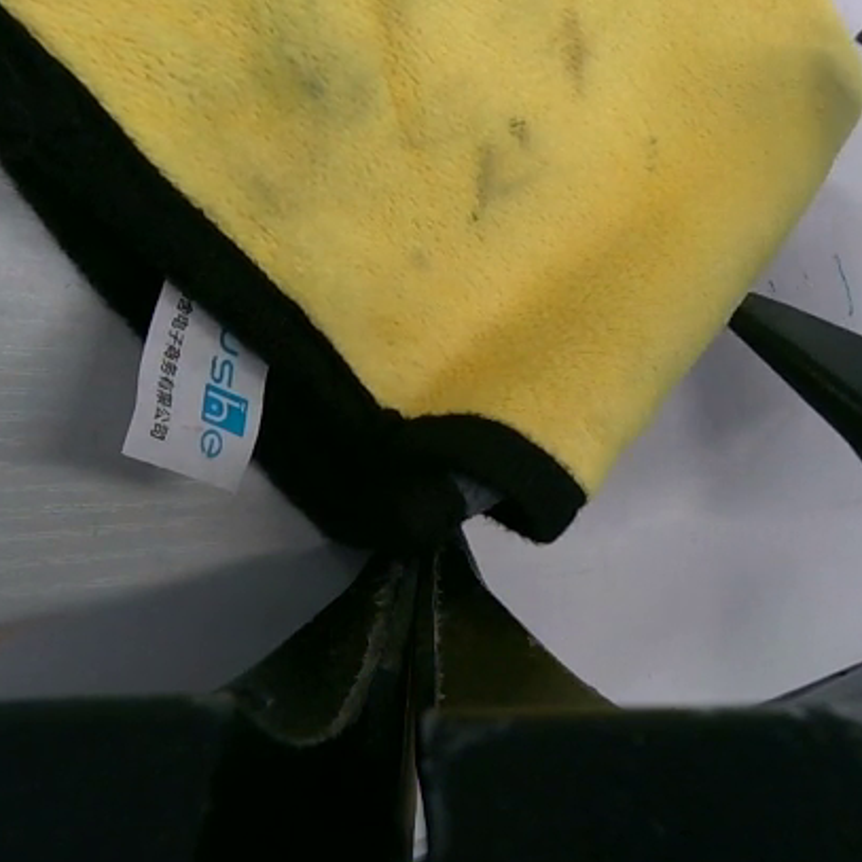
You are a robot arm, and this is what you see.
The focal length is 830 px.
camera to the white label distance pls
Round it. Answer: 11 cm.
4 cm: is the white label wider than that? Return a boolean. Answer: False
